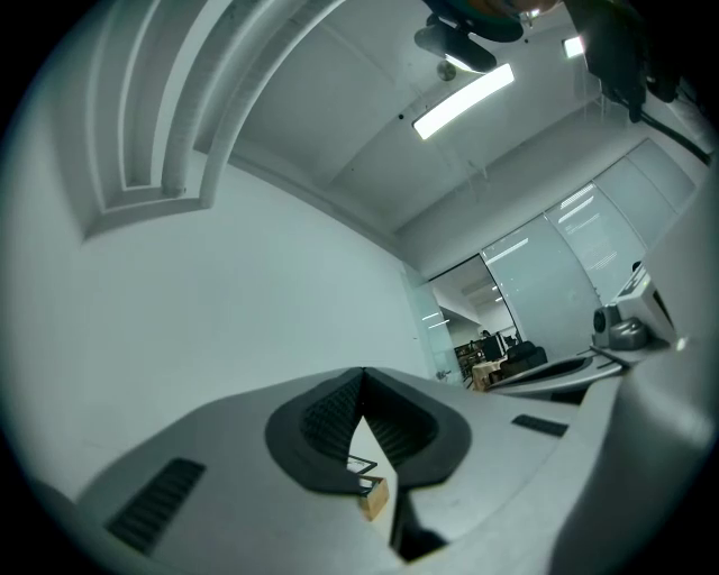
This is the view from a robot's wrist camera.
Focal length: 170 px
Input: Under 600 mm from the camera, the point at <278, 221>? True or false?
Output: False
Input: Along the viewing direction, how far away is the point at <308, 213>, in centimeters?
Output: Approx. 124.9 cm
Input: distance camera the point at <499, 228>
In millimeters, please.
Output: Approx. 1844 mm
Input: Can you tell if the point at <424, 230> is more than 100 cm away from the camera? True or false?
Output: True
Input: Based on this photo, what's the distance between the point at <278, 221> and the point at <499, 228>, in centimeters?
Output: Approx. 257.7 cm
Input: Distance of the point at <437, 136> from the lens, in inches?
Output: Approx. 60.1 in
